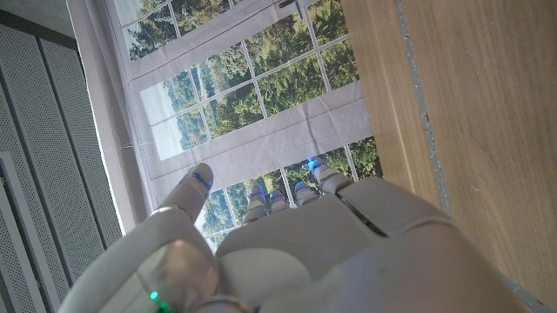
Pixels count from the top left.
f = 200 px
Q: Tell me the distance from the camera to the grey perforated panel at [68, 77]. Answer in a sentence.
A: The estimated depth of the grey perforated panel at [68, 77] from the camera is 48.5 in.
